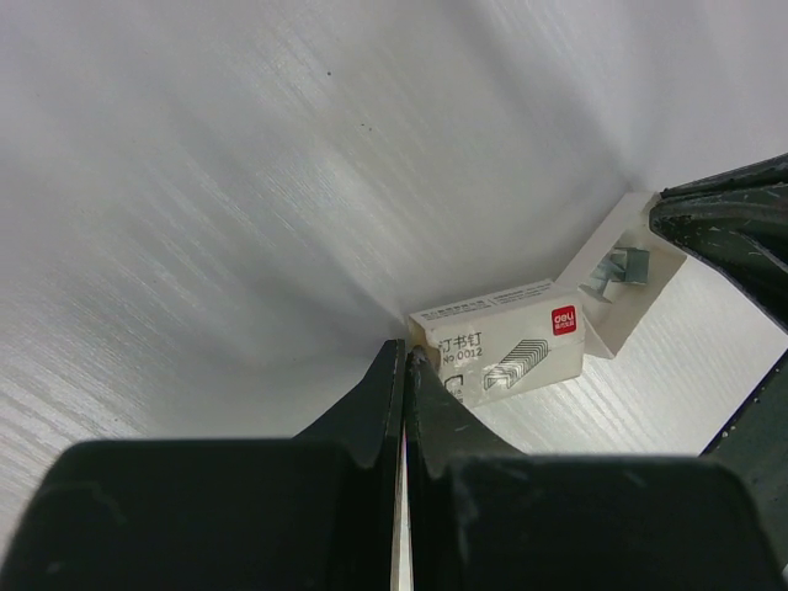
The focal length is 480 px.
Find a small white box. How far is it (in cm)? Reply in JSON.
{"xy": [499, 345], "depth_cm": 14.2}
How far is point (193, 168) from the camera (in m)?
0.119
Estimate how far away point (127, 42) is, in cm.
10.8
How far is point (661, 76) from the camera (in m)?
0.168
